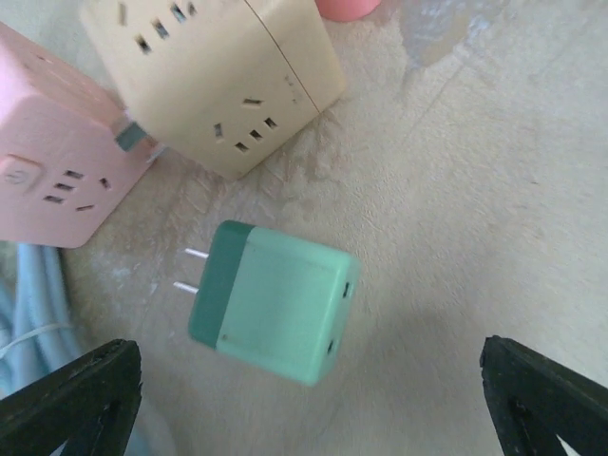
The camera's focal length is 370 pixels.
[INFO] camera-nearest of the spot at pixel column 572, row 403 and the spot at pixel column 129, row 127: the spot at pixel column 572, row 403
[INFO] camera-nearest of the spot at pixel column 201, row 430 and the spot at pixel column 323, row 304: the spot at pixel column 323, row 304
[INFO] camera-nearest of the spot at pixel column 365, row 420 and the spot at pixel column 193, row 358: the spot at pixel column 365, row 420
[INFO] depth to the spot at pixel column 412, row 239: 12 centimeters
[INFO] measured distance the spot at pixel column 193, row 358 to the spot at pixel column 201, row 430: 3 centimeters
